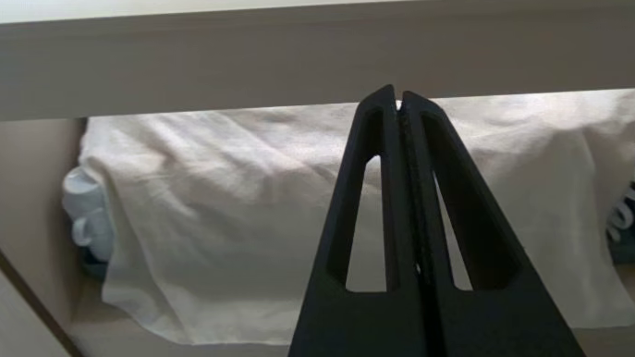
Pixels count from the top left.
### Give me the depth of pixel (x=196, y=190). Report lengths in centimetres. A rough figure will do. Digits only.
79

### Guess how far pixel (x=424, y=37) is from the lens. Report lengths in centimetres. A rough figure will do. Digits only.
45

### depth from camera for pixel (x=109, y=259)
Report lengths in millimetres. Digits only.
847

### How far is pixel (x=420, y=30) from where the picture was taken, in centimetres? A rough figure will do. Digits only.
45

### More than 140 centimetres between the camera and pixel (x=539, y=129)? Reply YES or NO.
NO

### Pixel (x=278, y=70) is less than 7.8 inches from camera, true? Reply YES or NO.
NO

